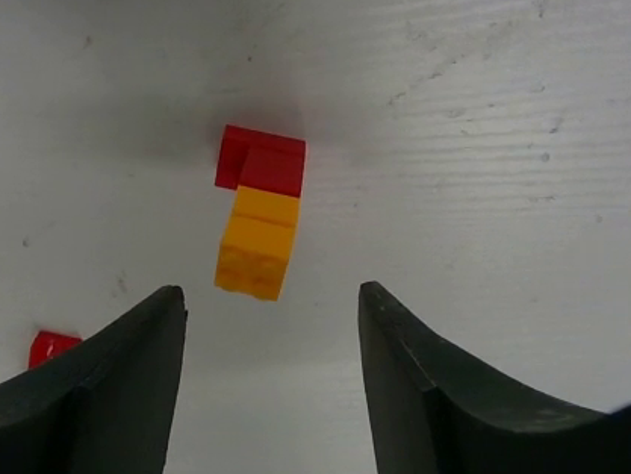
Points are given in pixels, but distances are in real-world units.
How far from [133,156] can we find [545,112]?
121 mm

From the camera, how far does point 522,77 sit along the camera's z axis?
0.166m

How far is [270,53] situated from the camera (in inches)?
6.34

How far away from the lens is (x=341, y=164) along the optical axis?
0.179 m

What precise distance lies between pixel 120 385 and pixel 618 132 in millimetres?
155

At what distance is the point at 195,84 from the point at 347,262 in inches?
2.96

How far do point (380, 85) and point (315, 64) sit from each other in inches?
0.76

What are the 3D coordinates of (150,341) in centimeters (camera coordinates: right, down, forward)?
(-3.1, 2.0, 11.1)

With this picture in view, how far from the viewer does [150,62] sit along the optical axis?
0.530ft

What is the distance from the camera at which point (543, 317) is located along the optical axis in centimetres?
21.3

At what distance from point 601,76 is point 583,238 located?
0.054m

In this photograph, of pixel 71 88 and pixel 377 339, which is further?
pixel 71 88

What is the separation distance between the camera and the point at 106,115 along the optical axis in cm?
16.9

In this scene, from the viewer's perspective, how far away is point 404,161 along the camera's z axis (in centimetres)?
17.9

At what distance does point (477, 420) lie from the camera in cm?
6.4

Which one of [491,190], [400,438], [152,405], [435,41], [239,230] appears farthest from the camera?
[491,190]

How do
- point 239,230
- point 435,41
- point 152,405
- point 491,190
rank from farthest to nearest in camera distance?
point 491,190, point 435,41, point 239,230, point 152,405

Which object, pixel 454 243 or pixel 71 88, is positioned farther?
pixel 454 243

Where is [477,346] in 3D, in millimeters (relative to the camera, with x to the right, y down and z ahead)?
(58, 39, 220)

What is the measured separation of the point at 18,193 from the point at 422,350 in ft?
0.465

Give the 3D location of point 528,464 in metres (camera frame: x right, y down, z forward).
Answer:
(0.017, 0.018, 0.047)

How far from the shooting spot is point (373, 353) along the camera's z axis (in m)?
0.121

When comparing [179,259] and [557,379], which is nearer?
[179,259]
